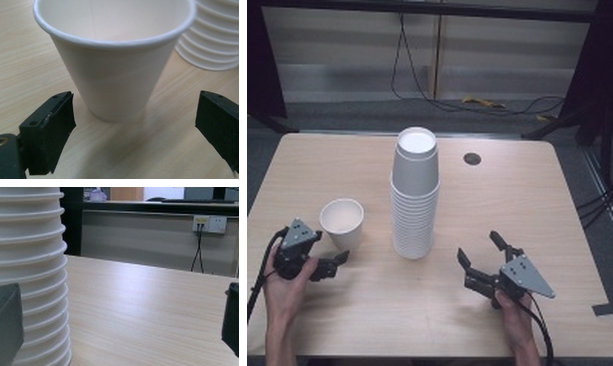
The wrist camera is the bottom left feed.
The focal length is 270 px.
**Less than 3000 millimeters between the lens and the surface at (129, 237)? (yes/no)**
yes

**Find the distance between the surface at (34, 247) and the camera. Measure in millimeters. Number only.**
165

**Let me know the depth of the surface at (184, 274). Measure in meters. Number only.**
0.481

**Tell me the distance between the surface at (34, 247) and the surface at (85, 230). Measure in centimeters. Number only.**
173.3

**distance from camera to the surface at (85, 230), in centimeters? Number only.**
186.0

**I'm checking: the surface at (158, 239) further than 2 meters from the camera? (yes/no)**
no

